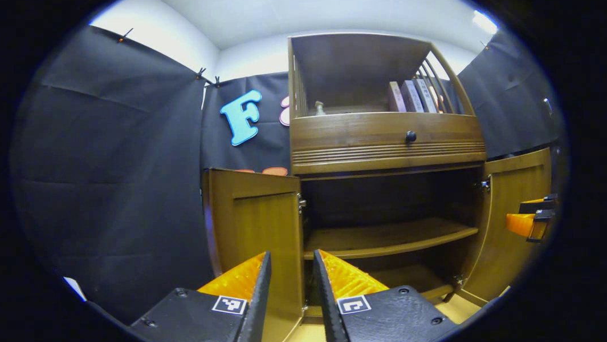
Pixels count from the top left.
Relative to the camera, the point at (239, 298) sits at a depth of 3 inches.
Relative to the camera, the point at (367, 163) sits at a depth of 14 inches.
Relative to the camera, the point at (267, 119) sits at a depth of 34 inches.
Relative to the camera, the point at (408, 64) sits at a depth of 22 inches.
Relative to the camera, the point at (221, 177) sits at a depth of 6 inches.
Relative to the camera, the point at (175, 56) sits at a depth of 37 inches.
